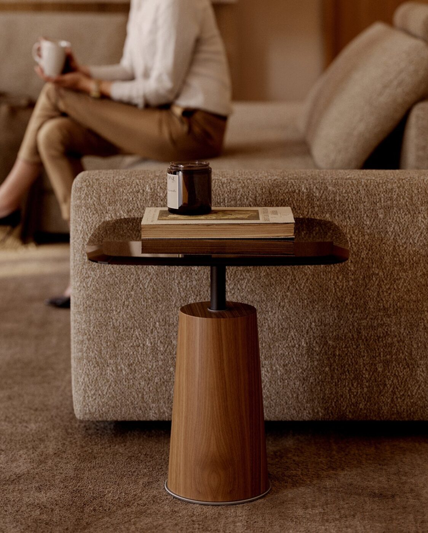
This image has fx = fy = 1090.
Q1. Which is at a greater distance from the camera, the stacked book at x=219, y=232 or the brown trousers at x=110, y=134?
A1. The brown trousers is farther.

Q2. Which is at a greater distance from the camera, the metal ring at base at x=217, y=502 or the spot at pixel x=29, y=278?
A2. The spot at pixel x=29, y=278 is farther.

Q3. Which is at a greater distance from the camera, the amber glass candle jar at x=189, y=187 or the spot at pixel x=346, y=126?
A3. The spot at pixel x=346, y=126 is farther.

Q4. Distance of the spot at pixel x=332, y=140 from the lens?
A4. That's 2.77 metres.

Q5. How distant is the metal ring at base at x=217, y=502 from the stacked book at x=219, y=232?
A5. That's roughly 0.50 metres.

Q6. Report the depth value at the spot at pixel x=5, y=347.
A6. Approximately 2.80 metres.

